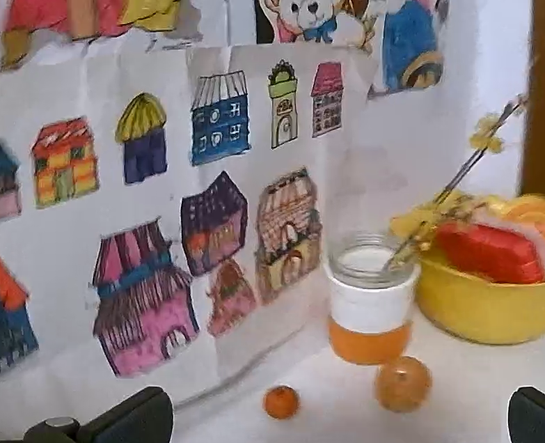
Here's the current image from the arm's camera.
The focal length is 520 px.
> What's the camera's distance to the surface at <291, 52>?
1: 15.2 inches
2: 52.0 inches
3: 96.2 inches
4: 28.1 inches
1: 15.2 inches
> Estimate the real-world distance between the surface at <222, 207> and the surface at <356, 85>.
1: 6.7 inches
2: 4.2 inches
1: 6.7 inches
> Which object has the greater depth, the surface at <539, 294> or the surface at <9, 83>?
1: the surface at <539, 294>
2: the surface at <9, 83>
1: the surface at <539, 294>
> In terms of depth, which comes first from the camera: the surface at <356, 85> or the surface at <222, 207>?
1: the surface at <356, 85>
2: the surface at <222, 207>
2: the surface at <222, 207>
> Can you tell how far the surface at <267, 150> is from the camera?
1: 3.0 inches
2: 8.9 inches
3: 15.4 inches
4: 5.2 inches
3: 15.4 inches
